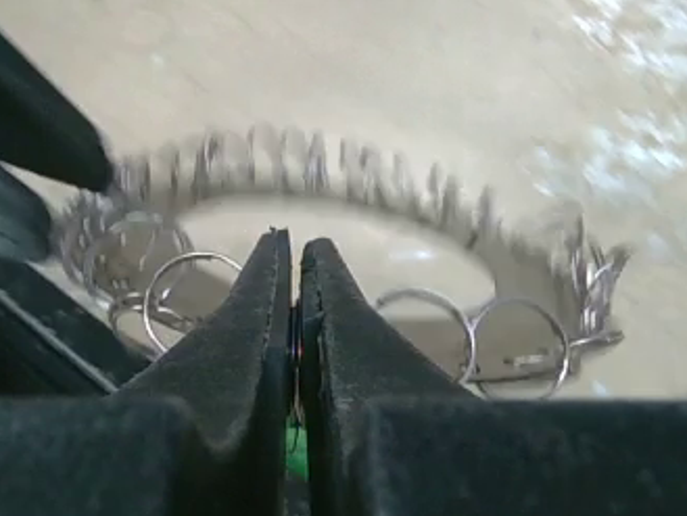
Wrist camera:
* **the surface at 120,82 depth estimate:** 47.9 centimetres
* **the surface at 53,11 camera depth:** 50.7 centimetres
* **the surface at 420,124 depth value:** 40.4 centimetres
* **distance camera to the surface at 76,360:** 46.6 centimetres
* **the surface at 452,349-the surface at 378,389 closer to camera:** the surface at 378,389
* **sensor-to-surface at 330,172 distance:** 42.1 centimetres
